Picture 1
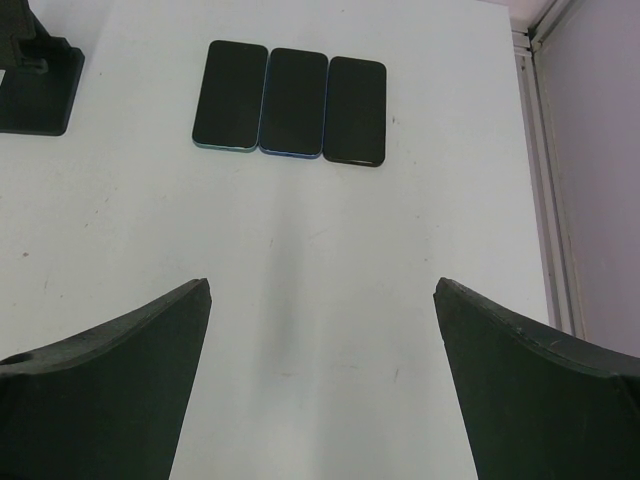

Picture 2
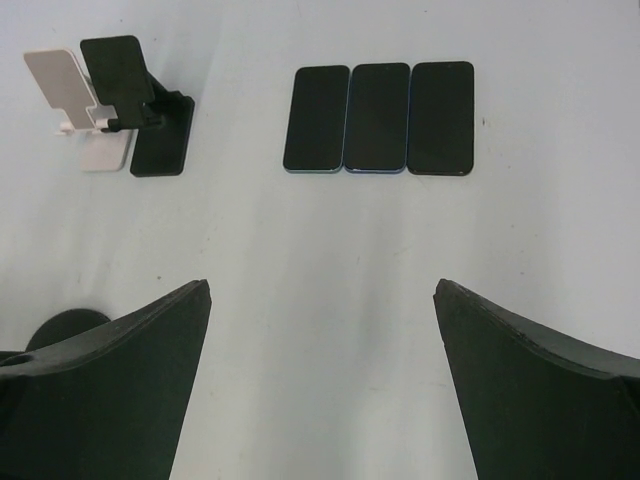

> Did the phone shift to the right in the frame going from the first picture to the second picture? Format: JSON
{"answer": "yes"}
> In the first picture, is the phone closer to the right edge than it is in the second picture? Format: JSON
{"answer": "no"}
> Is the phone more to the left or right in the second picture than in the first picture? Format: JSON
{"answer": "right"}
